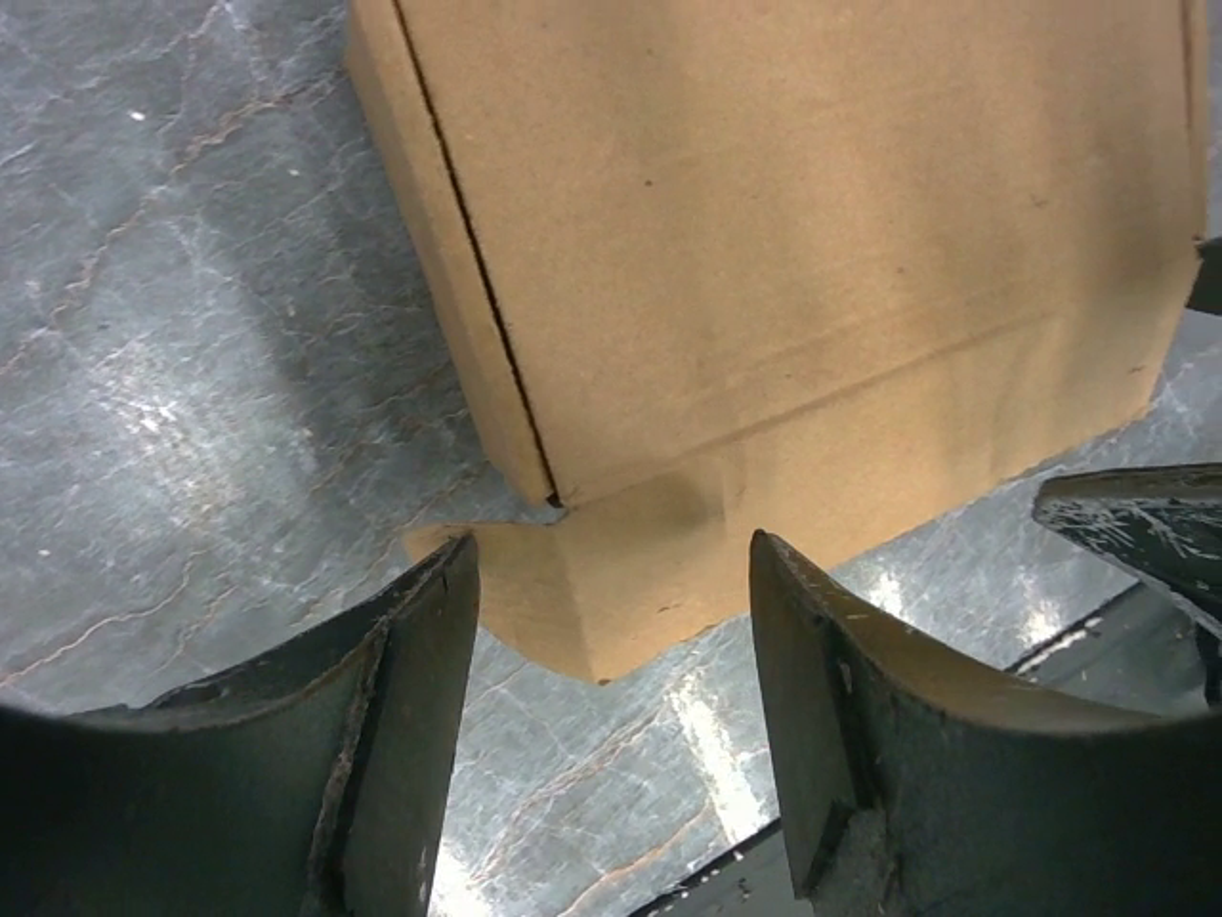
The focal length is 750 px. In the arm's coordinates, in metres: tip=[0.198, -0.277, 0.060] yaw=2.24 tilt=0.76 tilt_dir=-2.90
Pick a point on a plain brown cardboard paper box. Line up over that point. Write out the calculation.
Plain brown cardboard paper box: at (799, 268)
Where the gripper would land: (610, 557)
Error right in the image: about 0.039 m
Error up in the image: about 0.056 m
Image right, in the arm's axes = (cos(yaw), sin(yaw)) = (cos(2.24), sin(2.24)) = (-0.620, 0.784)
Image up, in the arm's axes = (-sin(yaw), cos(yaw)) = (-0.784, -0.620)
Move = error right * image right + error up * image up = 0.039 * (-0.620, 0.784) + 0.056 * (-0.784, -0.620) = (-0.068, -0.004) m
Goal = tip + move = (0.198, -0.277) + (-0.068, -0.004) = (0.130, -0.281) m
Distance to move = sqrt((-0.068)^2 + (-0.004)^2) = 0.068 m
Lined up before the move (within 0.02 m)? 0.068 >= 0.02, so no
